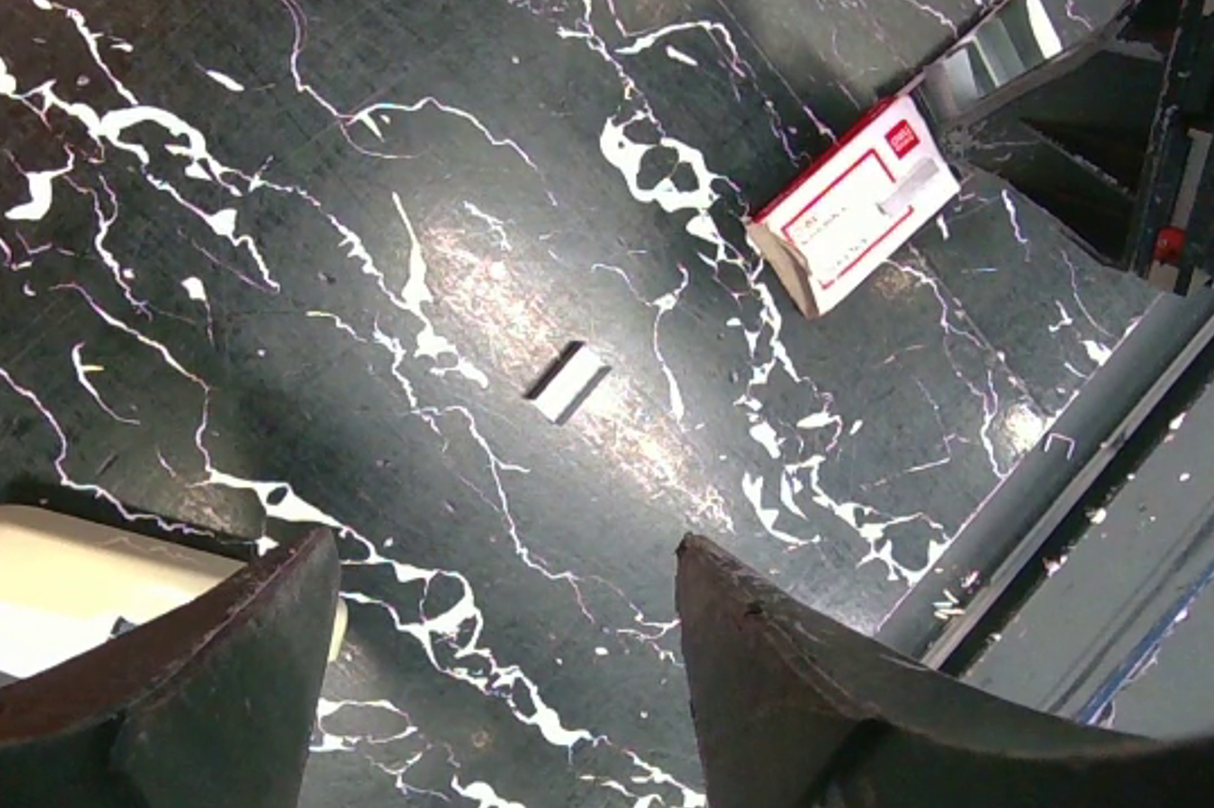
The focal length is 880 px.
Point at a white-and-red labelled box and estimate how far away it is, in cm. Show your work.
Location: (883, 183)
Opposite edges: (779, 274), (931, 137)
Size in pixels = sqrt((931 - 779)^2 + (274 - 137)^2) = 205 px
Physical size ≈ 6.9 cm
Depth = focal length * physical size / size in pixels = 880 * 6.9 / 205 = 29.6 cm
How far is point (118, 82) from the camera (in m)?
0.243
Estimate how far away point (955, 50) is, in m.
0.299
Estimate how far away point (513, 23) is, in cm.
26.7
